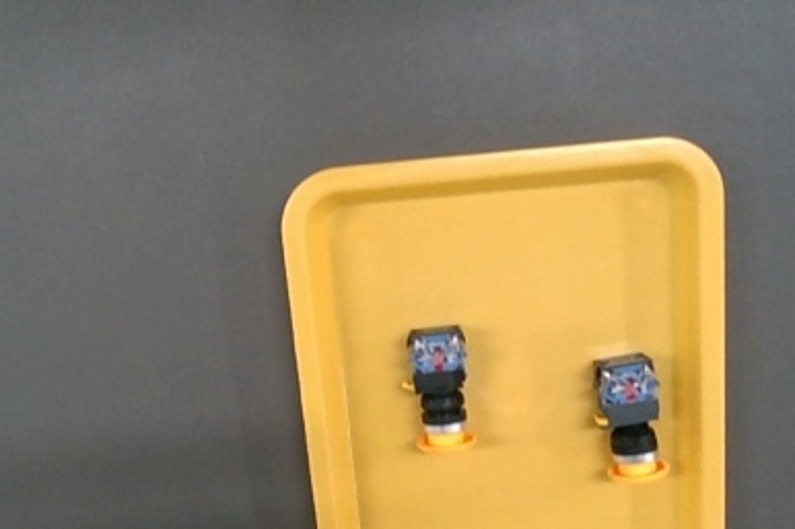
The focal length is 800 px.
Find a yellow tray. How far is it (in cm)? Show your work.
Position in the image: (569, 258)
Edge pixels: (306, 418), (723, 388)
Span in pixels = √((723 − 306)² + (418 − 388)²) = 418 px
Real span ≈ 26.8 cm
Depth = focal length × real span ÷ span in pixels = 800 × 26.8 ÷ 418 = 51.3 cm
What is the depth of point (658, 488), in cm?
54.2
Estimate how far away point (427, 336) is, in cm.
50.7
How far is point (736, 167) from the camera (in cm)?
49.4
